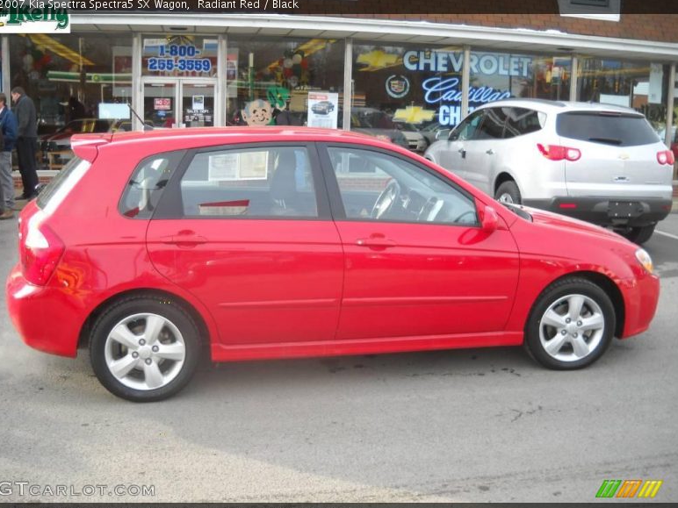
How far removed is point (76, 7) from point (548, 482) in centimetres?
1235

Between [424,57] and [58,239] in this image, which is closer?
[58,239]

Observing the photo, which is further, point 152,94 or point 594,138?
point 152,94

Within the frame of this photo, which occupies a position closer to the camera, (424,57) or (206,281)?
(206,281)

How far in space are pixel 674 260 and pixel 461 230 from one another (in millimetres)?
5637

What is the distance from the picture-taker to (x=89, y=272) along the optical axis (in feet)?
16.2

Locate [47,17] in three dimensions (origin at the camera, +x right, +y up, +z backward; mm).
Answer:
(-4951, 4033, -14334)

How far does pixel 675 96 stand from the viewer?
59.5ft

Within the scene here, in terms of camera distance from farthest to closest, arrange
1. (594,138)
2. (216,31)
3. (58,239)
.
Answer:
(216,31)
(594,138)
(58,239)

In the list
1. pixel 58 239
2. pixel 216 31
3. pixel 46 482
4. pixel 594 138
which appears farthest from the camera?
pixel 216 31

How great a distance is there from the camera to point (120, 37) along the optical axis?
1514 cm

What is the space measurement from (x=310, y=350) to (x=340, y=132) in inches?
60.0

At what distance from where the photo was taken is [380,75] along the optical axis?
16207mm

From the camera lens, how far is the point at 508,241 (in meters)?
5.60

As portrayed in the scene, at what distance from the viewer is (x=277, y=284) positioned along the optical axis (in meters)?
5.18

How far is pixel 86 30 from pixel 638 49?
1054 cm

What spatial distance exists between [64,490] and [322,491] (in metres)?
1.24

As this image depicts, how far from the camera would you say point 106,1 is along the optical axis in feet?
46.3

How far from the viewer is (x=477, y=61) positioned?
16.7 meters

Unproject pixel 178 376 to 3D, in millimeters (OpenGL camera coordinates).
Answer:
(-979, -751, -5141)

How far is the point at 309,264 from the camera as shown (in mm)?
5194

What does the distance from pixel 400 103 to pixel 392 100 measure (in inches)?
7.1

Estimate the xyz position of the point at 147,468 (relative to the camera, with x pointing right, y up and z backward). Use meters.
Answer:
(-0.97, -1.09, -4.26)
